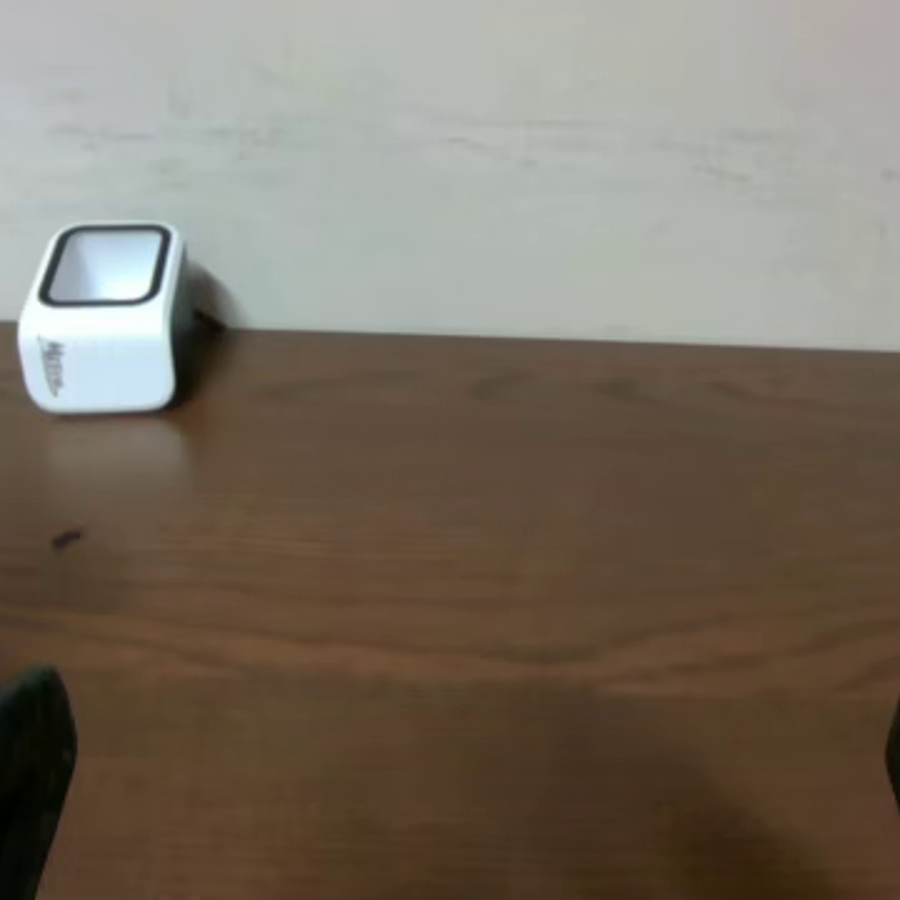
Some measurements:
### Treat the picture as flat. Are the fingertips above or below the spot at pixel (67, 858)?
The fingertips appear above the spot at pixel (67, 858) in the picture.

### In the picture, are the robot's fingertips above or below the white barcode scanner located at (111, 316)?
The robot's fingertips appear below the white barcode scanner located at (111, 316) in the picture.

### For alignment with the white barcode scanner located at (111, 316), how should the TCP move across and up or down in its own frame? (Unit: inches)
Go 8.4 inches left and 2.2 inches down.

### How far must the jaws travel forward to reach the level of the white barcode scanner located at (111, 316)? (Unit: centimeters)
38.9 centimeters.

